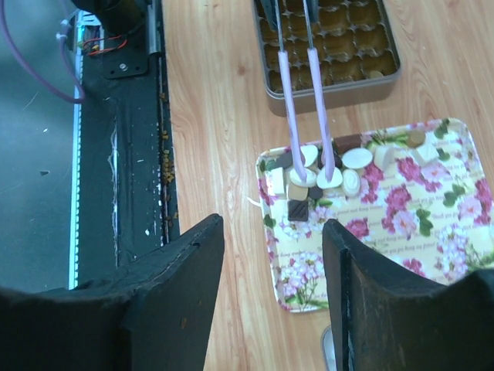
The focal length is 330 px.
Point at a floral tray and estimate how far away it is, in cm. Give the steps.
Position in the image: (421, 214)
Edge pixels: (265, 234), (491, 193)
Size in the image = √((491 - 265)² + (234 - 193)²) = 230 px
True size ≈ 29.8 cm
Depth = focal length · true size / size in the image = 330 · 29.8 / 230 = 42.8 cm
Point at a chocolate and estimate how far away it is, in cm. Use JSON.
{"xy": [299, 206], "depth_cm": 43.2}
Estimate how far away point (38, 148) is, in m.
0.488
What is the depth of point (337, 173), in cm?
43.7
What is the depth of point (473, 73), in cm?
48.7
